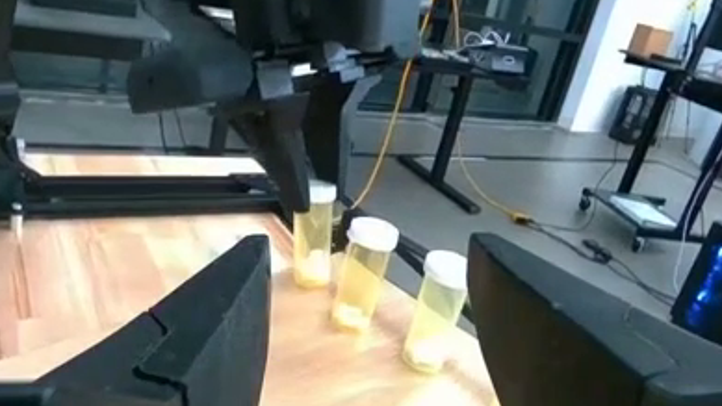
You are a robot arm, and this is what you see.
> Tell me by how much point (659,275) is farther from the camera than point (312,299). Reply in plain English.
It's 3.00 m farther away.
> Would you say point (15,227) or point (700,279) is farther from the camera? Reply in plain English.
Point (700,279) is deeper.
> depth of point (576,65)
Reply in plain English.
The depth is 5.62 m.
